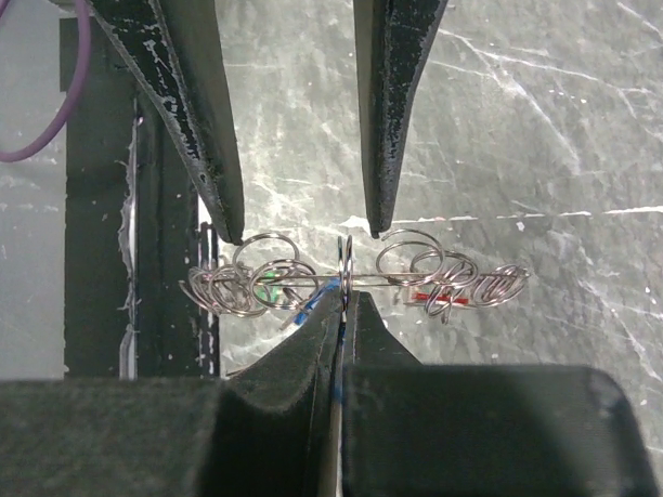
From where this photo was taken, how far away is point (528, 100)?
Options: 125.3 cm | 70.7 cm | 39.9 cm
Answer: 39.9 cm
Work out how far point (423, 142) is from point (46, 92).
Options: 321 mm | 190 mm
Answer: 321 mm
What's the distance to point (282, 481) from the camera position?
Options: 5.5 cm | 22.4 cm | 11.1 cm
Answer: 5.5 cm
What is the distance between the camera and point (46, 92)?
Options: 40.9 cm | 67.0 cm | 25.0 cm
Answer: 40.9 cm
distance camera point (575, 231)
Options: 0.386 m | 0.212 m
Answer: 0.386 m
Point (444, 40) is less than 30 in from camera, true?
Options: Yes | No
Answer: Yes
